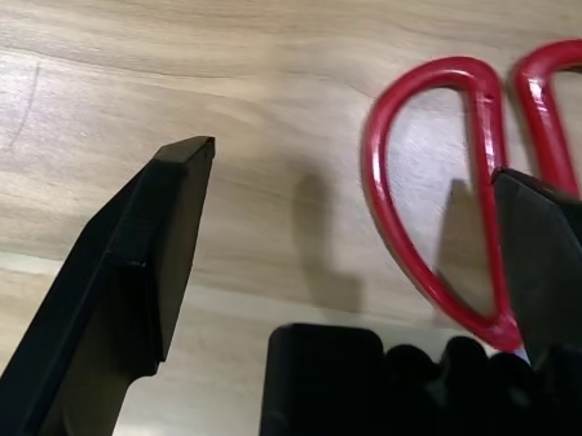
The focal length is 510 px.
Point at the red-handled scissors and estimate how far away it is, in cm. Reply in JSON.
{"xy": [462, 74], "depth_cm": 13.9}
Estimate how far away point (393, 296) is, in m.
0.138
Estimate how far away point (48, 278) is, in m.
0.146
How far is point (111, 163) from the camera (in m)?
0.148
